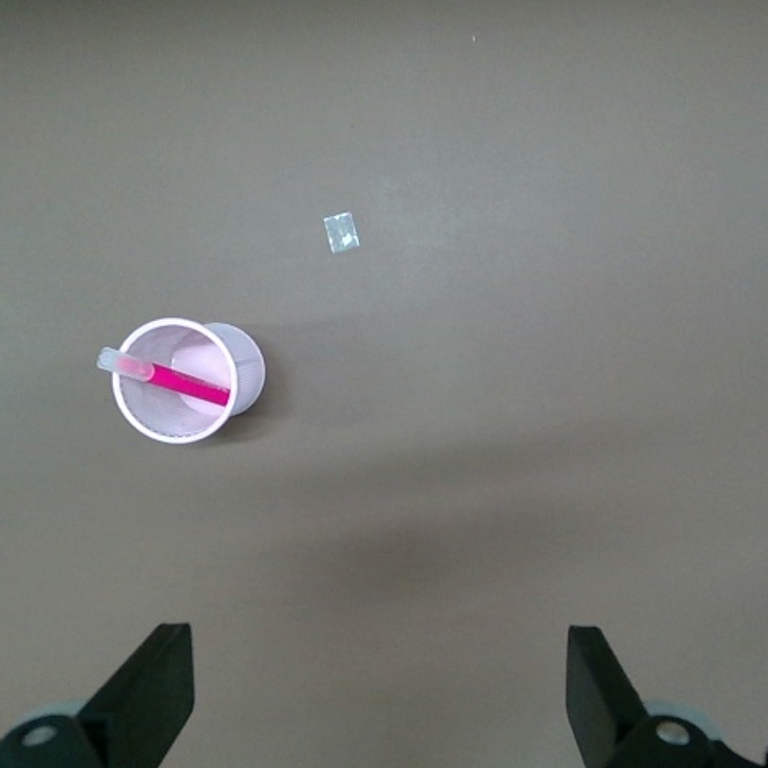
Question: what depth is the marker at (x=172, y=380) at
No need to be exact.
Answer: About 47 cm

Question: Q: lateral offset of the marker at (x=172, y=380) from the end effector's fingertips. No need to be exact.
Answer: Left 18 cm

Question: What is the up/down distance the TCP must travel in the tool frame to align with the marker at (x=172, y=380)? No need to be exact.
Answer: Up 5 cm

